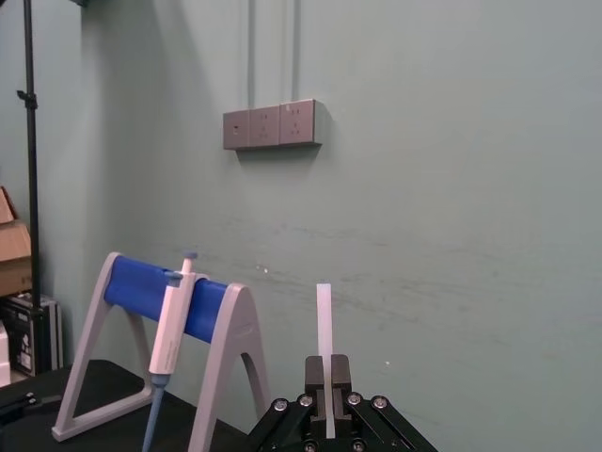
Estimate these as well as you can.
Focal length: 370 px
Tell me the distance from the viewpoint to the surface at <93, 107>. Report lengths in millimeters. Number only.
1290
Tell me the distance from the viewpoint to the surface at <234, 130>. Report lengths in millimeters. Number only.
862
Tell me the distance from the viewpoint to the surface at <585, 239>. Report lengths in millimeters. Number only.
533
